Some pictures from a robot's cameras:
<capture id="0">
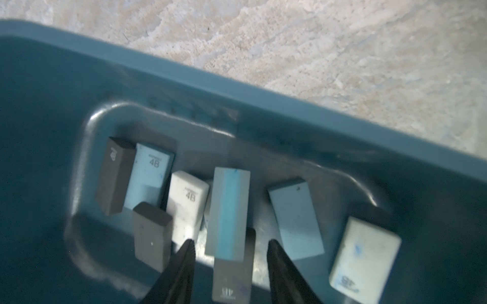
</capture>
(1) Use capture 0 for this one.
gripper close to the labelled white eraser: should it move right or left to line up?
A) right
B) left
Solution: A
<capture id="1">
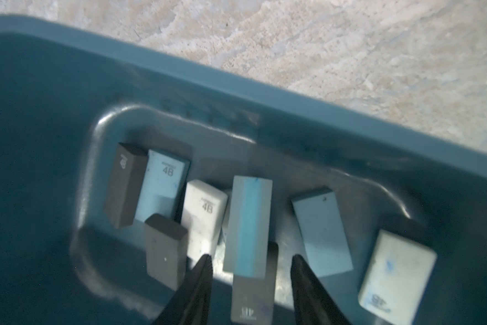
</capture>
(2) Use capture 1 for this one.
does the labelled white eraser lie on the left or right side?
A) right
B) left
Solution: A
